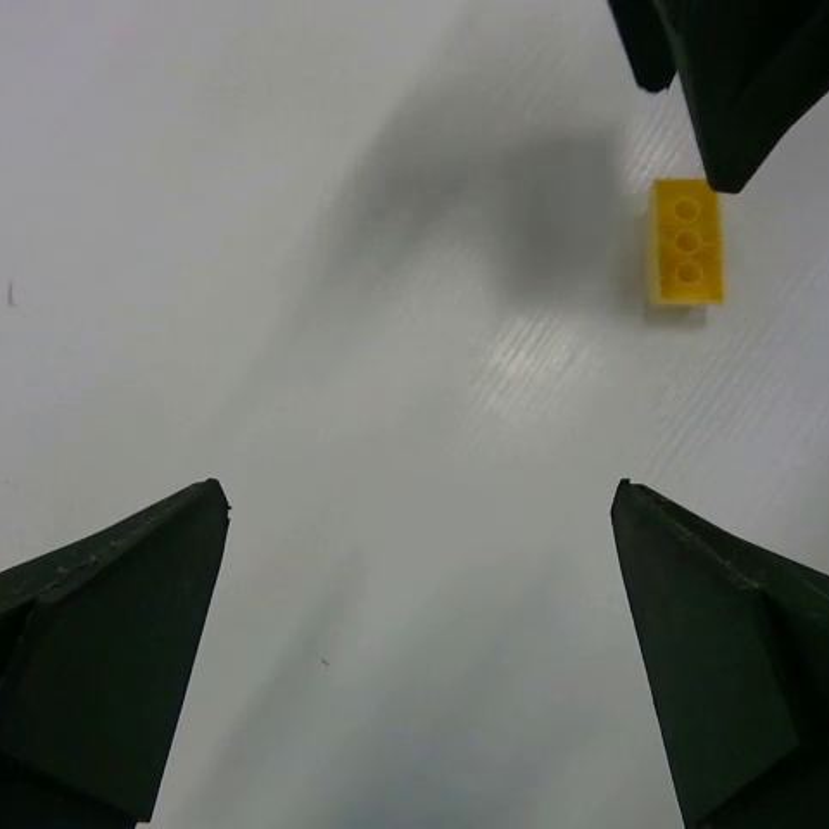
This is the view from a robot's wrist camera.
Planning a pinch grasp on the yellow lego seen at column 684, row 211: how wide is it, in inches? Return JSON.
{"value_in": 1.3}
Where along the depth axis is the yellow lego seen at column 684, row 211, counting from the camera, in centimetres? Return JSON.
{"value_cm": 32.4}
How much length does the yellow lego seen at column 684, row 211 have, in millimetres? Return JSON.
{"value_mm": 60}
